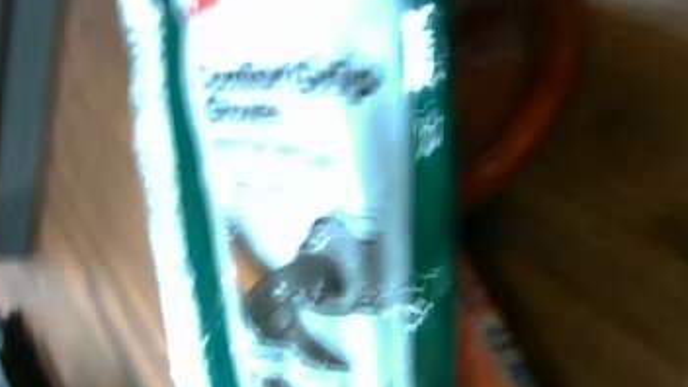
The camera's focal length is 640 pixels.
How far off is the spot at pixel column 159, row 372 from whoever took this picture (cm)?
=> The spot at pixel column 159, row 372 sits about 32.0 centimetres away.
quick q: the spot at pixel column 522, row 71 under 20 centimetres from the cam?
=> yes
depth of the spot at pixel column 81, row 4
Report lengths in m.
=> Roughly 0.421 metres.
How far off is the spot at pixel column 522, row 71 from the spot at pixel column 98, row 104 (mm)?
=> The distance is about 316 millimetres.
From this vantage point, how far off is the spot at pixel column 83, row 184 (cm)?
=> About 41.1 centimetres.
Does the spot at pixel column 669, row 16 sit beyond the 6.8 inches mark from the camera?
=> no
